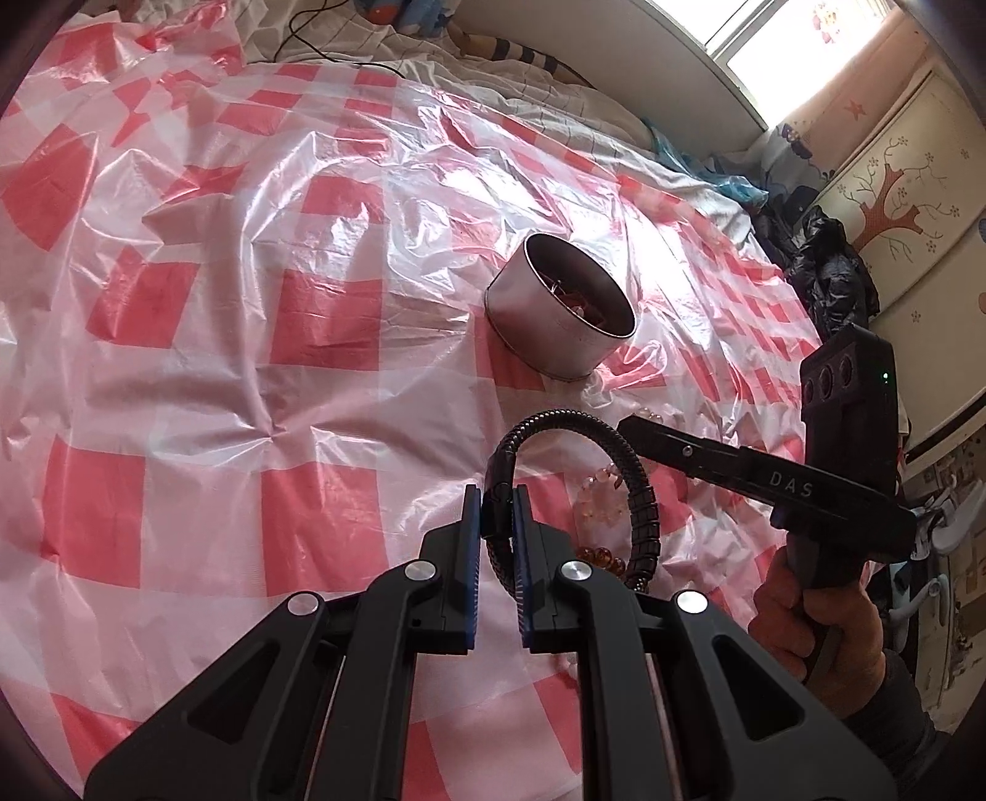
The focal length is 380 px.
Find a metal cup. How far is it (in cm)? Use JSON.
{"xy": [556, 307], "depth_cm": 21.2}
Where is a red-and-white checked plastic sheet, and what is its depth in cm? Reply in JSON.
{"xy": [258, 379], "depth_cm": 15.4}
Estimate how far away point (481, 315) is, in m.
0.236
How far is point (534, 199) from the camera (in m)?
0.378
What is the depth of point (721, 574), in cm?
22.1
